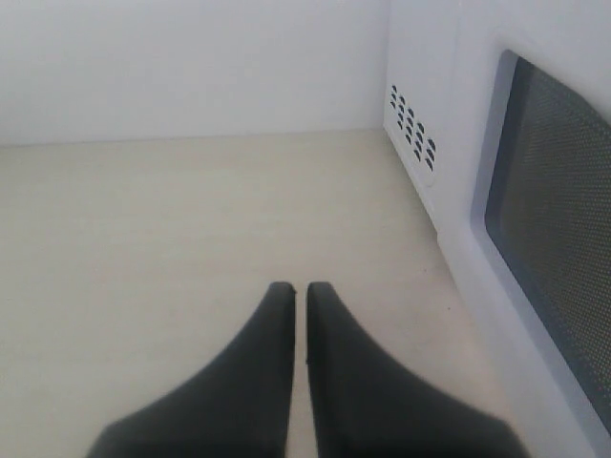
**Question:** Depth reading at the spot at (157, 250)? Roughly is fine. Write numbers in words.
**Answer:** Forty-six centimetres

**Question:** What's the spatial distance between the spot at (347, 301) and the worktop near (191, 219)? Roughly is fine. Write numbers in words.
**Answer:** Twenty-one centimetres

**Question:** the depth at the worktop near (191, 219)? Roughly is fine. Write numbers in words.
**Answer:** Fifty centimetres

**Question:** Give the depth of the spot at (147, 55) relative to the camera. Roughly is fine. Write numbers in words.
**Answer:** Sixty-one centimetres

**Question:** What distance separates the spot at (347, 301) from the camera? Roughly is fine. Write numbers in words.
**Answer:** Thirty-nine centimetres

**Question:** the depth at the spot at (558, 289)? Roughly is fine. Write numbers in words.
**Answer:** Twenty-four centimetres

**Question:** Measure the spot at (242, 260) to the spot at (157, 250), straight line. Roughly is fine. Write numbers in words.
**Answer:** Nine centimetres

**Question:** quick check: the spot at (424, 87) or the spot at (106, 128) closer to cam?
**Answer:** The spot at (424, 87)

